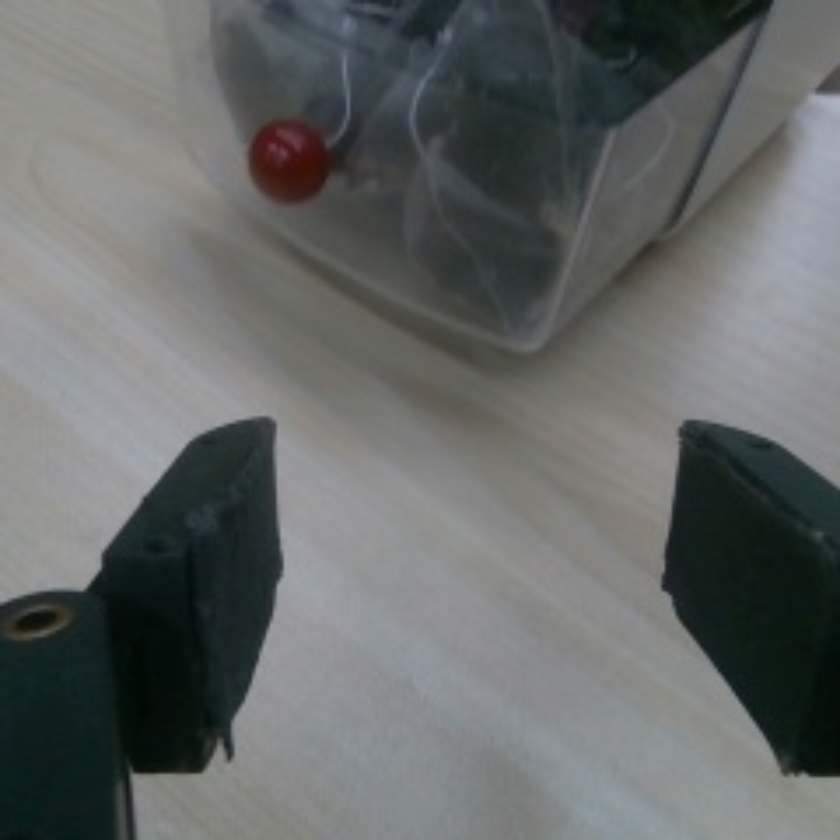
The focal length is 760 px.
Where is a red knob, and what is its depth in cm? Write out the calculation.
Position in the image: (292, 159)
Edges: (250, 161), (334, 161)
Size in the image = 334 - 250 = 84 px
Real size ≈ 1.7 cm
Depth = focal length * real size / size in the image = 760 * 1.7 / 84 = 15.4 cm
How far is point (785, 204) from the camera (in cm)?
26.3
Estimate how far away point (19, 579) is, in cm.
16.0
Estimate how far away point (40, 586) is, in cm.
16.0
